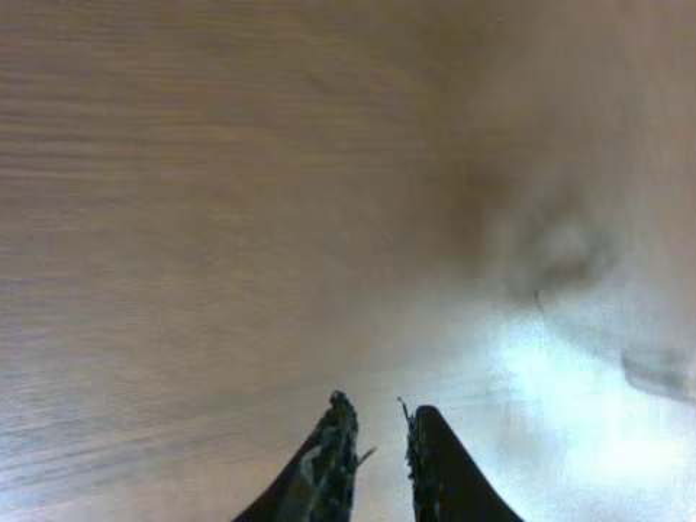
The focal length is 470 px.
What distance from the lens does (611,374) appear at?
0.344 m

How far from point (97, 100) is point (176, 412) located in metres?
0.170

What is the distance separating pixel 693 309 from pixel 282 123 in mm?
342

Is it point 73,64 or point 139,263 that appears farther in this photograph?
point 139,263

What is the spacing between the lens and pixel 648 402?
362 mm

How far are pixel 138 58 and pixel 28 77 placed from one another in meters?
0.047

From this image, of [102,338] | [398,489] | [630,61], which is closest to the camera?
[102,338]

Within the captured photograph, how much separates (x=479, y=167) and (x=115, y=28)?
0.655 feet

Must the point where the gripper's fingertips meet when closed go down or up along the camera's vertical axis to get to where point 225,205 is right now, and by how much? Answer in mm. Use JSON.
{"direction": "up", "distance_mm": 63}

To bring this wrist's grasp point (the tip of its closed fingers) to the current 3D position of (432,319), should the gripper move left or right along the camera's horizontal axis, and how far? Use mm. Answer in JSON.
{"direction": "right", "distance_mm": 46}

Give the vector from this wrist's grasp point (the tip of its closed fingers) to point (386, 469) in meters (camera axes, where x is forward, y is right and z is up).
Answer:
(0.226, 0.018, -0.109)

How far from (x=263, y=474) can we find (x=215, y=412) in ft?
0.180

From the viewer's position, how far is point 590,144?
29.1cm

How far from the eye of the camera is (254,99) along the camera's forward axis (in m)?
0.245

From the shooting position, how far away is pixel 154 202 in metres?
0.248

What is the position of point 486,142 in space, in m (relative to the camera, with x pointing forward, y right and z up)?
(0.276, 0.083, 0.071)

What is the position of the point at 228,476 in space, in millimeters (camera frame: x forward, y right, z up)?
(296, -73, -132)

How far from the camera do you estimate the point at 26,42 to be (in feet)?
0.724

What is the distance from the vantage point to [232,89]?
242 mm

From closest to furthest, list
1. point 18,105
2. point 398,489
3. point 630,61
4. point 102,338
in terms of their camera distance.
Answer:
point 18,105
point 102,338
point 630,61
point 398,489

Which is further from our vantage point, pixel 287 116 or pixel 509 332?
pixel 509 332

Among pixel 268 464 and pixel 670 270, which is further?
pixel 670 270

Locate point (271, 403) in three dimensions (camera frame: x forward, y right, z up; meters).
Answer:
(0.290, -0.045, -0.086)

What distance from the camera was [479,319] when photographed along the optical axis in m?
0.306

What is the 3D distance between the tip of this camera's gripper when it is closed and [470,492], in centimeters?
3.6

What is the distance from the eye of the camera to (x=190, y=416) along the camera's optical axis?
0.922ft

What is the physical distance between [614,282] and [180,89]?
30.3 cm
